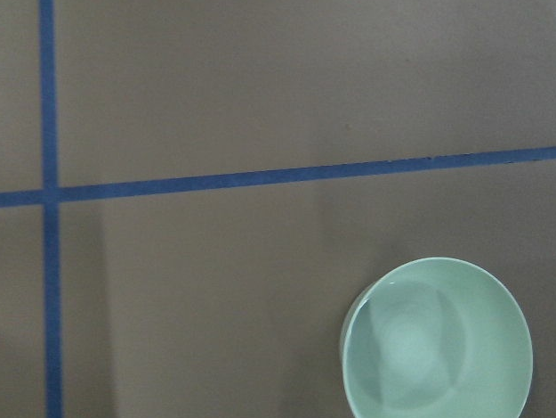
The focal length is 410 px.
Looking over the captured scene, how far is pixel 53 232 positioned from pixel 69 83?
4.07 inches

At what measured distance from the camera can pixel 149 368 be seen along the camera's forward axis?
0.27m

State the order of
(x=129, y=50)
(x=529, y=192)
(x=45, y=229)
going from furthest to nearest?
(x=529, y=192), (x=129, y=50), (x=45, y=229)

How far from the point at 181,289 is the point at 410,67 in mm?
240

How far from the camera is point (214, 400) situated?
10.80 inches

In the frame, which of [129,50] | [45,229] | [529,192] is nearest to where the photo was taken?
[45,229]

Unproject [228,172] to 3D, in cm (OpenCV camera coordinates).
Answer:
(-3.5, -2.6, 29.4)

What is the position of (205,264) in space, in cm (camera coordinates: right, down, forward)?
(-5.0, 3.8, 28.4)

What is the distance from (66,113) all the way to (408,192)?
0.25 m

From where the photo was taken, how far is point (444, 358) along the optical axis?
30.0 centimetres

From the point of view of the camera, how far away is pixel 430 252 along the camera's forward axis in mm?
309

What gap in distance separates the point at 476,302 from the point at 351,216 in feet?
0.35

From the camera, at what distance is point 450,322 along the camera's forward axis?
0.30m

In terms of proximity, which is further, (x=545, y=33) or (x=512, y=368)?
(x=545, y=33)

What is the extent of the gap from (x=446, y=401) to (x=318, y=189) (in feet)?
0.58

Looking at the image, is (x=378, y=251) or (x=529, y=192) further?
(x=529, y=192)

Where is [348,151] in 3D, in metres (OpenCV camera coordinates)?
(0.052, -0.043, 0.309)

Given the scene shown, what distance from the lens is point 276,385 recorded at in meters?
0.28

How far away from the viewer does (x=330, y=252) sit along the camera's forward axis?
0.30 m

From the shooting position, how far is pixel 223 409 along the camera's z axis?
27.5 cm

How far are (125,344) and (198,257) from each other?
0.07 metres

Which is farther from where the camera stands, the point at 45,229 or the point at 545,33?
the point at 545,33

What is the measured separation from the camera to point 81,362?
10.45 inches
